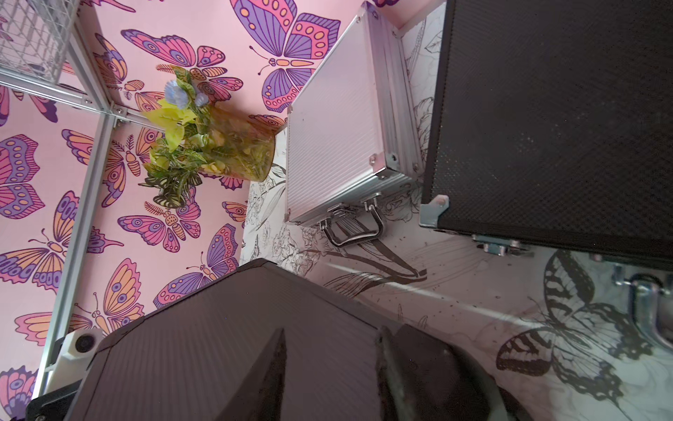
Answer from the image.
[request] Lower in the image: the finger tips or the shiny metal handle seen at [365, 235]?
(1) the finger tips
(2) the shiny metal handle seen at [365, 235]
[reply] (1) the finger tips
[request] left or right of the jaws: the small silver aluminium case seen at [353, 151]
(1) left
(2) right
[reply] (2) right
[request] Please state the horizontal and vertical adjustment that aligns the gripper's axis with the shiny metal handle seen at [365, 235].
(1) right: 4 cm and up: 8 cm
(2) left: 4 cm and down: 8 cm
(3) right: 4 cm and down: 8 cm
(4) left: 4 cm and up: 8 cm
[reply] (3) right: 4 cm and down: 8 cm
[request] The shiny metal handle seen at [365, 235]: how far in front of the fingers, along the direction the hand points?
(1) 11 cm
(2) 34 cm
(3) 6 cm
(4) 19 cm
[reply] (4) 19 cm
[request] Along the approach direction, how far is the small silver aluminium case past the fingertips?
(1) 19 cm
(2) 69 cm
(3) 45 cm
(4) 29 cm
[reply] (1) 19 cm
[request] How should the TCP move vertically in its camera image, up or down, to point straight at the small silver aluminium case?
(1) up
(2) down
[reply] (1) up
